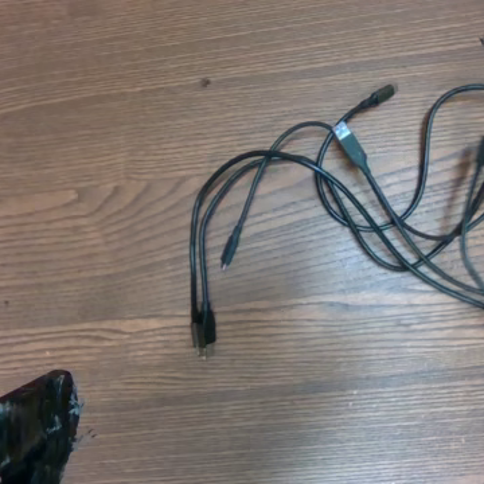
How far in front of the end effector tip, along its axis, is the small plug seen at column 231, row 244, in centimeters? A rough figure will do. Digits only. Answer: 28
How much lateral travel brings the tool tip in line with the small plug seen at column 231, row 244, in centimeters? A rough figure will do. Answer: left: 6
